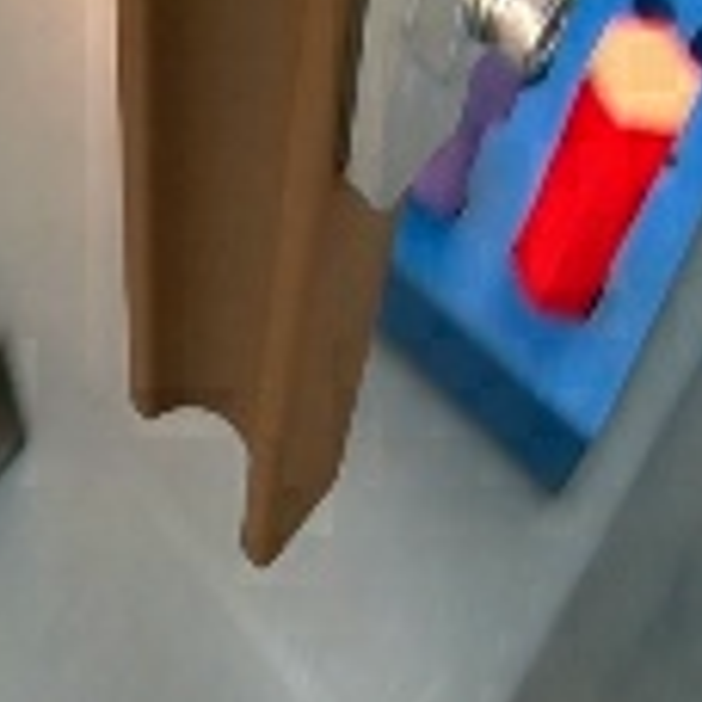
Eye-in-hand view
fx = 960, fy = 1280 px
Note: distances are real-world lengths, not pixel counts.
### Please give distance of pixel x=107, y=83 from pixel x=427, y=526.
24.3 centimeters

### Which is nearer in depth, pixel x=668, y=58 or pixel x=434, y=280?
pixel x=668, y=58

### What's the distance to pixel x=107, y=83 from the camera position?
50.7 centimeters

